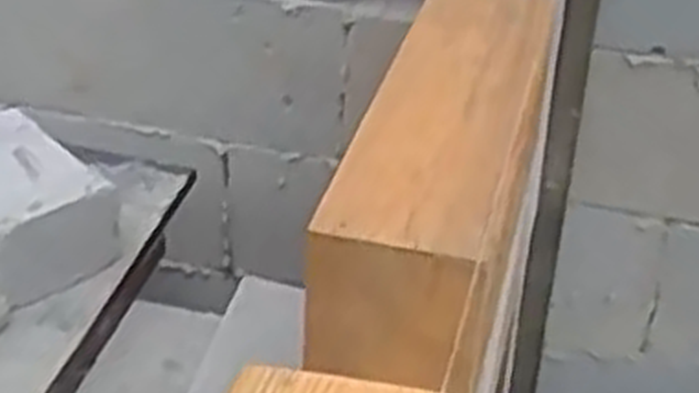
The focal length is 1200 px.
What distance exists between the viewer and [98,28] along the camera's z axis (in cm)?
150.5

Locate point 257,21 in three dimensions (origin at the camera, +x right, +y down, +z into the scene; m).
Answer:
(-0.108, -0.208, 1.447)

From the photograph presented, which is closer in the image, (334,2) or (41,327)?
(41,327)

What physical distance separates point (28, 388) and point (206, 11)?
0.54m

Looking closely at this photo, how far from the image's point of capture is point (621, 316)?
4.957 feet

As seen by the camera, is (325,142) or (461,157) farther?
(325,142)

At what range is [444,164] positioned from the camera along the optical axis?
31.82 inches

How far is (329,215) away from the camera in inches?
28.50

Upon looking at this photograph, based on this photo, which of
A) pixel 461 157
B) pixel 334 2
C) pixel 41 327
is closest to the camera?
pixel 461 157

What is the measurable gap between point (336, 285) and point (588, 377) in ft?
2.83

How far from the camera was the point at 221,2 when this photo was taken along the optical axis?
4.755 feet

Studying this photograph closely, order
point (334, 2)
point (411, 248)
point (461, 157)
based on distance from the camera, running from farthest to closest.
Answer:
1. point (334, 2)
2. point (461, 157)
3. point (411, 248)

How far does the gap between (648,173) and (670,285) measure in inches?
6.34

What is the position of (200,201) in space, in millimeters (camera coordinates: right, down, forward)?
(-191, 6, 1573)

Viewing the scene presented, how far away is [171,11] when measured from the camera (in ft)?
4.85

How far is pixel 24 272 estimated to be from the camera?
1.20m

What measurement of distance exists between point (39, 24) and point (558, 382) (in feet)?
2.61

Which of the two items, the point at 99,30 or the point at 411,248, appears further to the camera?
the point at 99,30

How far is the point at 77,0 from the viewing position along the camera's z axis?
58.80 inches

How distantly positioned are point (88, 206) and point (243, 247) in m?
0.35

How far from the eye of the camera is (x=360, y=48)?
4.606ft

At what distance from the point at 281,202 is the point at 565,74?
0.41 metres

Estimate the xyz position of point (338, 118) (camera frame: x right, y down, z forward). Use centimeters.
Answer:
(-1.2, -9.3, 145.1)
